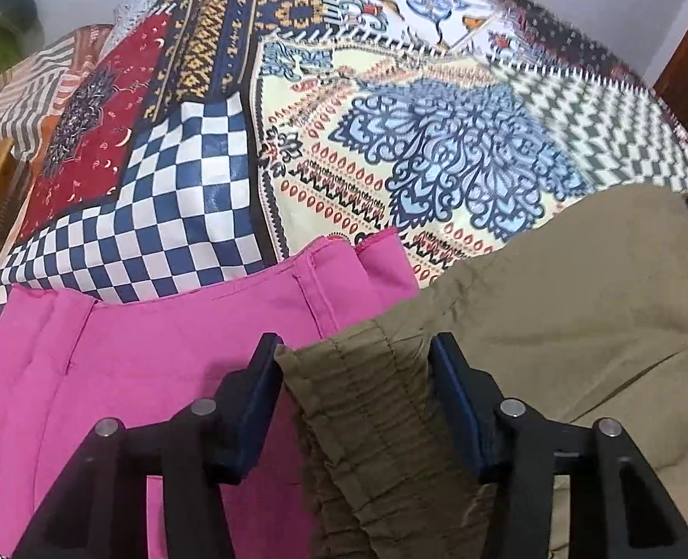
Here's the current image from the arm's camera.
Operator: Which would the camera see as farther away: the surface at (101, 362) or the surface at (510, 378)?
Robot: surface at (101, 362)
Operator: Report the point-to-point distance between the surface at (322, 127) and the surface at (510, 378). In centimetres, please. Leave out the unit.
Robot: 14.0
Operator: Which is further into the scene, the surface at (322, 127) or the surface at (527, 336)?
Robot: surface at (322, 127)
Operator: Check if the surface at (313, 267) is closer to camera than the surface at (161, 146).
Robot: yes
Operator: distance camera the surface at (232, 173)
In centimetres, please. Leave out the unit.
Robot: 16.3
